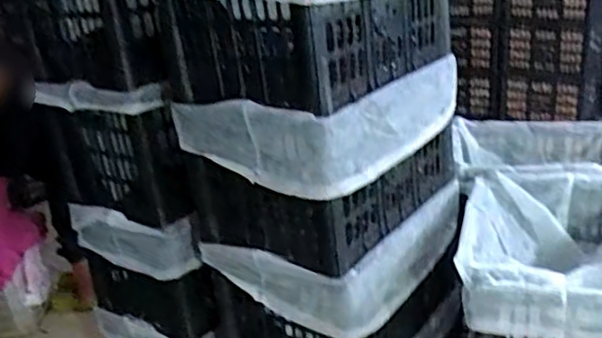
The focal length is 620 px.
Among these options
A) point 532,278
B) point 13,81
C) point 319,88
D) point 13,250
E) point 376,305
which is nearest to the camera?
point 319,88

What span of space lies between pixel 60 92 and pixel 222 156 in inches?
16.05

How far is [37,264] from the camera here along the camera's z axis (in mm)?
2343

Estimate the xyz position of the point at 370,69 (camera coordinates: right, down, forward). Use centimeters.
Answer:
(11.7, -16.6, 102.4)

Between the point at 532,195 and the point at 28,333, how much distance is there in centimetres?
185.7

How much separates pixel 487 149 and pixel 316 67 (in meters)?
0.884

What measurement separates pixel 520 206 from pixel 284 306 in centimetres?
55.7

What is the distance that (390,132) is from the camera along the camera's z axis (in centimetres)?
104.6

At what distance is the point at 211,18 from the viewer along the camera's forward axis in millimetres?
993

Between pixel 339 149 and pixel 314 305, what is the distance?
332 mm

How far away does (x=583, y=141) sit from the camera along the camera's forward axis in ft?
5.177

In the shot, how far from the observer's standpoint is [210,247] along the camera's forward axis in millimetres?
1205

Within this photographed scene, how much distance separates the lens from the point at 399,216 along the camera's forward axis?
116.9 cm

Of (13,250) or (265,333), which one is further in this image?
(13,250)

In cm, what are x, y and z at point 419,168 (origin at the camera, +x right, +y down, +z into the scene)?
(23.7, -0.2, 121.7)

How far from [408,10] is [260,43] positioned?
30.4cm

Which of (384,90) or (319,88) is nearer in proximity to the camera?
(319,88)

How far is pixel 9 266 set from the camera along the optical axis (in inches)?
86.76

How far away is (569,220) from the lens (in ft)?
4.305

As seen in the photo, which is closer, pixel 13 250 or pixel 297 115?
pixel 297 115

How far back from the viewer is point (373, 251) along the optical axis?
1096 millimetres

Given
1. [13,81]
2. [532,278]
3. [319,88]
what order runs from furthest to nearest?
[13,81], [532,278], [319,88]

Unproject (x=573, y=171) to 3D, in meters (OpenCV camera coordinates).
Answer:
(0.601, 0.006, 1.309)
